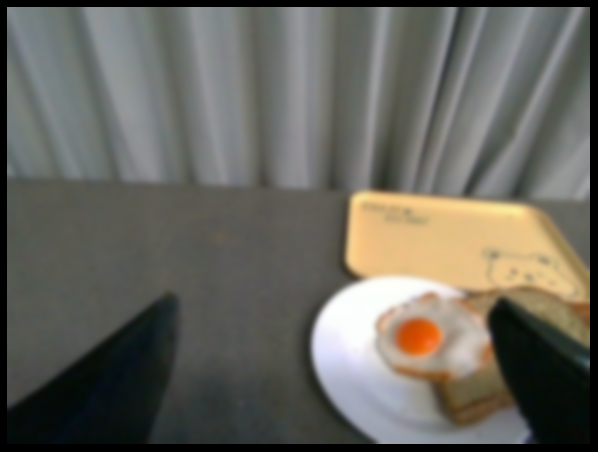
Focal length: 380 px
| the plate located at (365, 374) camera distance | 36 centimetres. |
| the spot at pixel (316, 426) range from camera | 32 centimetres. |
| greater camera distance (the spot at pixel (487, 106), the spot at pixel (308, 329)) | The spot at pixel (487, 106). |
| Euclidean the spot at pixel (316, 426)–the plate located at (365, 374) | 7 centimetres. |
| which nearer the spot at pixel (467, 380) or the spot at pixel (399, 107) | The spot at pixel (467, 380). |
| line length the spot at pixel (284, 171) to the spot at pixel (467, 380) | 45 centimetres. |
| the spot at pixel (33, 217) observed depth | 62 centimetres. |
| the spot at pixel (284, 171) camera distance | 67 centimetres. |
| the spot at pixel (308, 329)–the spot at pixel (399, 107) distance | 40 centimetres. |
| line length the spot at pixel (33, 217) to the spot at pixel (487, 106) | 74 centimetres. |
